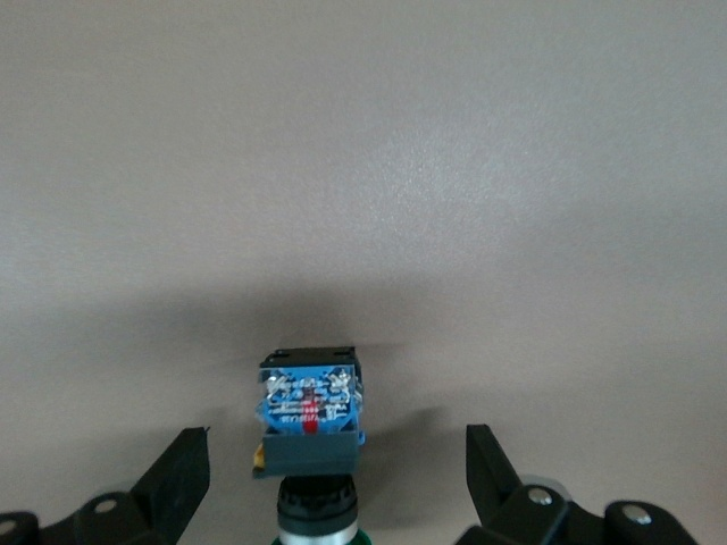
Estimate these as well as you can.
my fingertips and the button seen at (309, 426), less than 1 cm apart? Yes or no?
no
